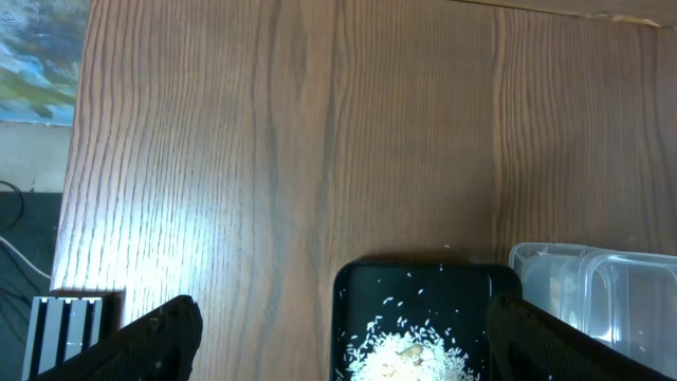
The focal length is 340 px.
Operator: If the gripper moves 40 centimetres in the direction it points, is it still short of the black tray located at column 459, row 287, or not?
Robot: No.
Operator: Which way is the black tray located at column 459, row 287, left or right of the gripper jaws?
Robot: right
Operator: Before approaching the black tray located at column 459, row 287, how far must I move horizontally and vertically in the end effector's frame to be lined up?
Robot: Right 12.9 centimetres and down 18.4 centimetres.
